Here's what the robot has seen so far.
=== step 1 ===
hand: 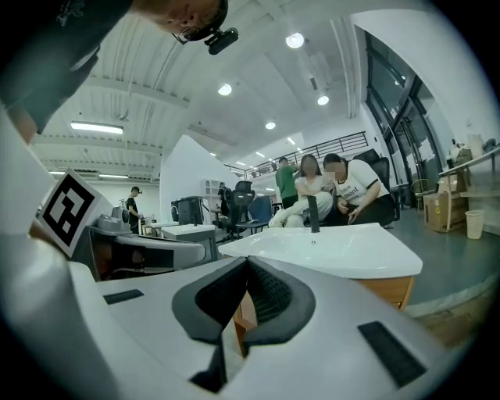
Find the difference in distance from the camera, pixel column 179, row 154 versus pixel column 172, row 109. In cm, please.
159 centimetres
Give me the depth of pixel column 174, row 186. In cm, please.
288 centimetres
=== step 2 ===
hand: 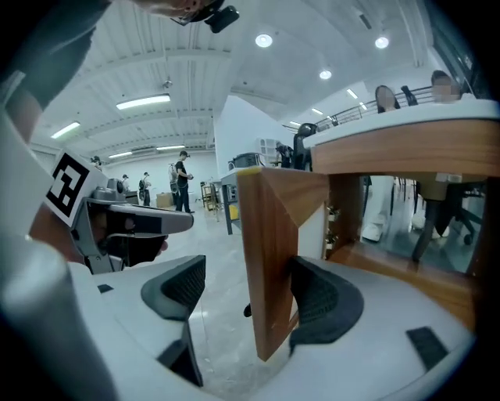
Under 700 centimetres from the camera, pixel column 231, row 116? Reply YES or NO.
YES
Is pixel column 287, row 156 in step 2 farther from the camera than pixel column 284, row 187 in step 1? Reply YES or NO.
YES
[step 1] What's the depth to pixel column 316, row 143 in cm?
490 centimetres
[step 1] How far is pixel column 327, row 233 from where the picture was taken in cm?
44 centimetres
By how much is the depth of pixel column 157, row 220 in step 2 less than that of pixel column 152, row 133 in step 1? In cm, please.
196 centimetres
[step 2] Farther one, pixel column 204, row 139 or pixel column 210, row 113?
pixel column 204, row 139
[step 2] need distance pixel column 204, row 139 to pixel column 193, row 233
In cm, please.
401 centimetres
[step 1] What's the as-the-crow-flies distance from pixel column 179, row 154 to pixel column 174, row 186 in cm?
110 centimetres
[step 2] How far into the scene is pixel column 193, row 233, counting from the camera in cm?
169 centimetres
